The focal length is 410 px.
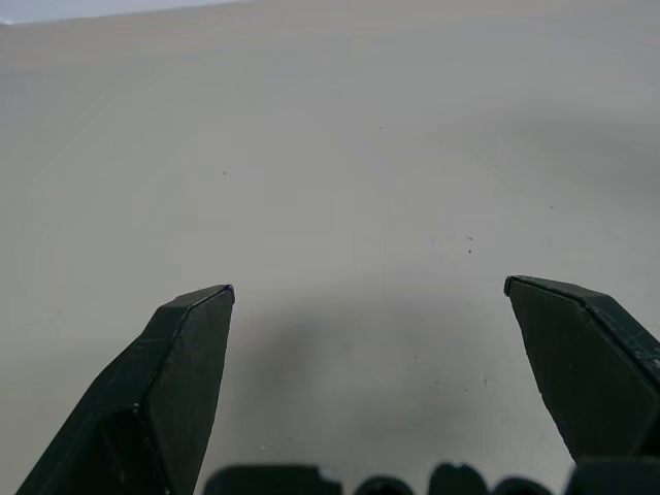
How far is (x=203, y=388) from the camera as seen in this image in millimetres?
80

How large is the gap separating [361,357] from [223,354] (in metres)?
0.076

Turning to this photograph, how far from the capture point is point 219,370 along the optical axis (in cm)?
9.1

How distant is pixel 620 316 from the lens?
7.2 centimetres

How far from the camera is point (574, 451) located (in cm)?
7.7

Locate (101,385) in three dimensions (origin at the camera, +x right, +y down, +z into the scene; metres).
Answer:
(-0.035, 0.021, 0.063)

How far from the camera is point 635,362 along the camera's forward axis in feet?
0.207

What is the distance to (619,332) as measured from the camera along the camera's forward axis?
6.8 centimetres

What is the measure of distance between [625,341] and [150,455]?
0.255 feet

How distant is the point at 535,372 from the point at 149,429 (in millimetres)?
80

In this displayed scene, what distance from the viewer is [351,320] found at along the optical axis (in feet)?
0.566

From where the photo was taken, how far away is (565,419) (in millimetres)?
80

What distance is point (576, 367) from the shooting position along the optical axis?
7.6 cm

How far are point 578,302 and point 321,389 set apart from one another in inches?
3.93

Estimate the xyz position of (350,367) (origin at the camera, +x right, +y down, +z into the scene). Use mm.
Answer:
(8, 46, 158)

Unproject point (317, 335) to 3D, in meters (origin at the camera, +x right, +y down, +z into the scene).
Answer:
(-0.005, 0.035, 0.168)
